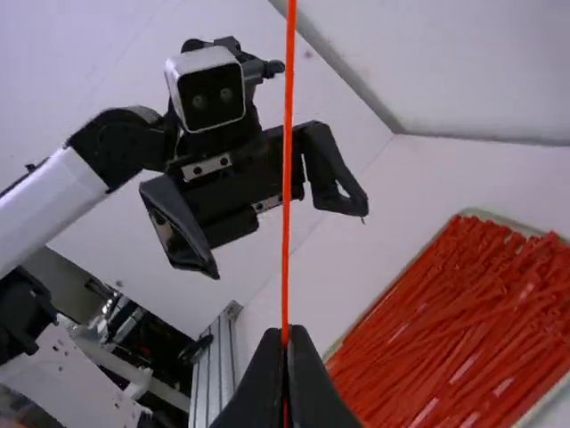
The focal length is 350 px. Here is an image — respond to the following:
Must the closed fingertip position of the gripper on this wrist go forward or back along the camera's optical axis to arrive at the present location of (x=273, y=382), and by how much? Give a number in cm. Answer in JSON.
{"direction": "back", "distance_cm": 3.0}

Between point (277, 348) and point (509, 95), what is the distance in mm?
586

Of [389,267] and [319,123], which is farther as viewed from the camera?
[389,267]

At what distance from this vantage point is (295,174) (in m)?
0.285

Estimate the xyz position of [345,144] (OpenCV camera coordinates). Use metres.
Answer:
(0.153, -0.192, 0.905)

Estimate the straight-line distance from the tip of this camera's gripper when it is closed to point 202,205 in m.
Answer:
0.180

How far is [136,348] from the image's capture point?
1870mm

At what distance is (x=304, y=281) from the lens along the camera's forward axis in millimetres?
797

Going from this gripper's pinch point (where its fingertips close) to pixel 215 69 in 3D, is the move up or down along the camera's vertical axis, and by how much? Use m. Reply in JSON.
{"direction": "up", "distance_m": 0.123}

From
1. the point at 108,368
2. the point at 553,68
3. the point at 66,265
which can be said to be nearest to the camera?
the point at 553,68

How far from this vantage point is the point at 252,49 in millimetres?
804

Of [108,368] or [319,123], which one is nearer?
[319,123]

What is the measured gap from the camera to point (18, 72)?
0.728m

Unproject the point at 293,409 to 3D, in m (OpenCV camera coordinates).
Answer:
(0.001, 0.032, 0.058)

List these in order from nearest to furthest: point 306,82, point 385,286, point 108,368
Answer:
point 385,286, point 306,82, point 108,368

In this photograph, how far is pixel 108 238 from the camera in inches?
33.73

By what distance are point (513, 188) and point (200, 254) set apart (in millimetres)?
488

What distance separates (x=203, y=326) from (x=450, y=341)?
2.364 feet

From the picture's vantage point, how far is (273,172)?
26.6cm

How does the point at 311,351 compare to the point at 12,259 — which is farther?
the point at 12,259

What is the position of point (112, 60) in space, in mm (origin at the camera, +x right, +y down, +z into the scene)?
(-379, -344, 755)

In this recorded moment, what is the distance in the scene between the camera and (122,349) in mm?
1798

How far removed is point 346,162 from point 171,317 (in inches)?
24.68

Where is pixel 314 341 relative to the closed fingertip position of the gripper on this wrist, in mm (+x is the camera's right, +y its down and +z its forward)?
(51, 187, 530)

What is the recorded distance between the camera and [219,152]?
9.89 inches

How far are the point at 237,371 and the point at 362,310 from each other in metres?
0.337

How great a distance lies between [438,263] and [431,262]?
0.017m
